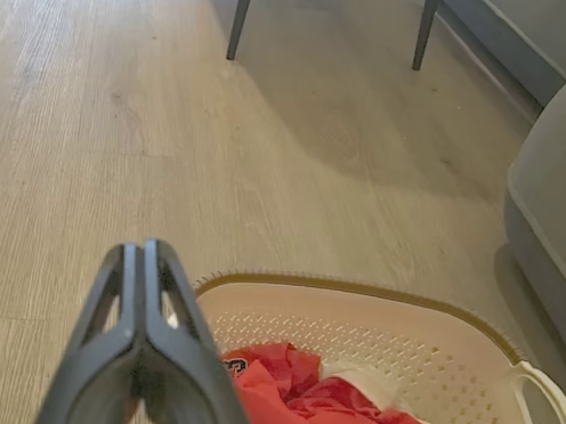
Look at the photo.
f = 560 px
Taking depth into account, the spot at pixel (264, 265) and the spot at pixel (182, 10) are 74 cm apart.
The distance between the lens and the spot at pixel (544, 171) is 70 cm.
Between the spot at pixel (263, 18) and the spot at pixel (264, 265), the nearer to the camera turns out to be the spot at pixel (264, 265).
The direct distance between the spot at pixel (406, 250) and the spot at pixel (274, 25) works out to 65 cm.
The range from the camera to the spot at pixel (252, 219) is 79 cm.
